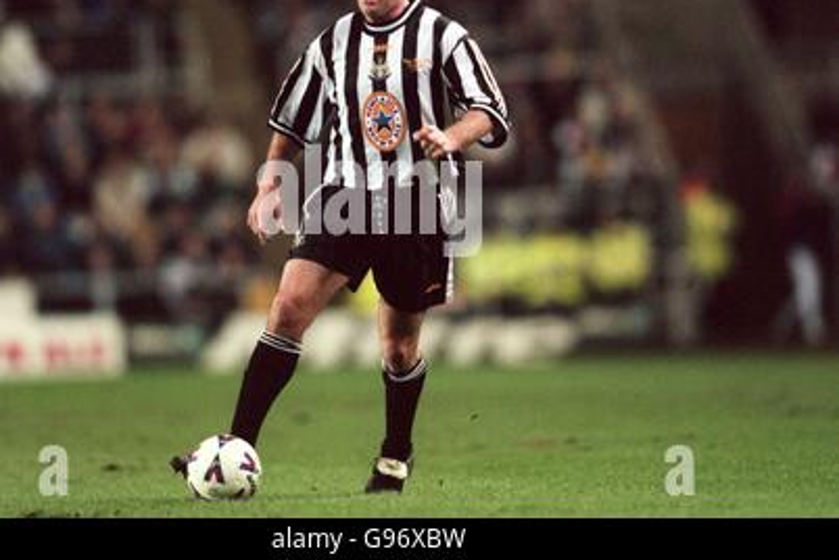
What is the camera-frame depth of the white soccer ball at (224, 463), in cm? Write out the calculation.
Edge pixels: (186, 468), (262, 468)
Physical size across the line of sight ≈ 32.1 cm
Size in the image = 262 - 186 = 76 px
Focal length ≈ 4320 px
Depth = focal length · physical size / size in the image = 4320 · 32.1 / 76 = 1824.6 cm
